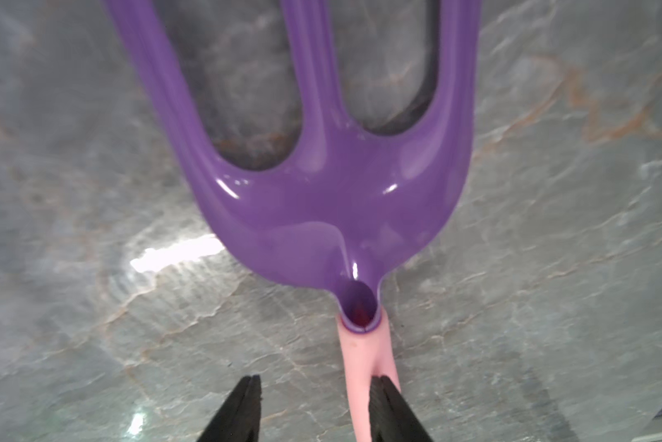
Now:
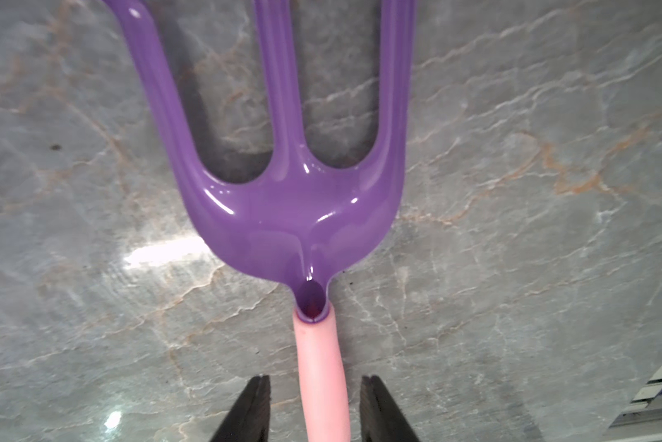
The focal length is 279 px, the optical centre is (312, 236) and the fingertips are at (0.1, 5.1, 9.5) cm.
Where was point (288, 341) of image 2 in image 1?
[263, 349]
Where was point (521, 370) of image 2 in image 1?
[547, 366]
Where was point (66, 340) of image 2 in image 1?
[3, 364]
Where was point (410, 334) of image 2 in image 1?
[409, 333]
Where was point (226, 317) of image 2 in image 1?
[184, 327]
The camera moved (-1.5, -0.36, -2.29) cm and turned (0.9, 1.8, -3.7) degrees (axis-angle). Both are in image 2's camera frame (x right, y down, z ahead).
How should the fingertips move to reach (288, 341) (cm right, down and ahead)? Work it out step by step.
Same point in image 1: (263, 349)
Lens distortion: small
Without the rotation = (263, 349) rotated by (-0.9, -1.8, 3.7) degrees = (246, 351)
Parallax in x = 246 - 288 = -42 px
Pixels from centre = 246 - 312 = -66 px
Depth = (focal length * move right - pixels from centre * move ahead) / parallax = (279 * (-1.5) - (-66) * (-2.29)) / (-42) = (-418.5 - 151.14) / (-42) = -569.64 / (-42) = 13.6 cm
Right of the camera ≈ -1.2 cm
Down from the camera ≈ 4.7 cm
Offset = (right, down, depth) - fingertips = (-1.2, 4.7, 13.6) - (0.1, 5.1, 9.5) = (-1.3, -0.4, 4.1) cm
If I closed now, would that point be between the fingertips? no
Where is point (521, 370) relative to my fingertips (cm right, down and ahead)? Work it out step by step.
Same point in image 1: (547, 366)
Lens distortion: small, but non-square pixels can throw off triangulation
Depth ≈ 16.8 cm
Right of the camera ≈ 12.7 cm
Down from the camera ≈ 7.6 cm
Offset = (right, down, depth) - fingertips = (12.7, 7.6, 16.8) - (0.1, 5.1, 9.5) = (12.6, 2.5, 7.3) cm
If I closed now, would that point be between the fingertips? no
